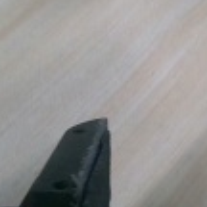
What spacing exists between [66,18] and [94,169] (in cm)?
9.6

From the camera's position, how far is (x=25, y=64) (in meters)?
0.158

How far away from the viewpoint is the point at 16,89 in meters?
0.153

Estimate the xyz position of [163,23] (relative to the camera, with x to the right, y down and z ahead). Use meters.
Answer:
(0.025, -0.032, 0.168)

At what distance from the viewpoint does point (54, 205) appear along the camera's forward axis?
7.2 cm

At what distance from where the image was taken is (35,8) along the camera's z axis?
0.169m

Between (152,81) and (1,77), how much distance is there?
5.4 cm

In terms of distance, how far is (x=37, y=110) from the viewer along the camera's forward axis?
150 mm

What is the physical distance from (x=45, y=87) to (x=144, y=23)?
48 mm

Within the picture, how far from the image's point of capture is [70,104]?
15.1 centimetres

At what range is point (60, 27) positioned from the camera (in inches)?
6.50

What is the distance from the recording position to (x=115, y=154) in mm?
143

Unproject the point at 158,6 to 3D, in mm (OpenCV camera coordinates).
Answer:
(23, -40, 172)

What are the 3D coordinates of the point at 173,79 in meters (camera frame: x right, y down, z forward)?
(0.027, -0.009, 0.157)

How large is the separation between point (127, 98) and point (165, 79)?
0.67 inches

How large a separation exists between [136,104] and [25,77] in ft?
0.134

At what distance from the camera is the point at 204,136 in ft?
0.482
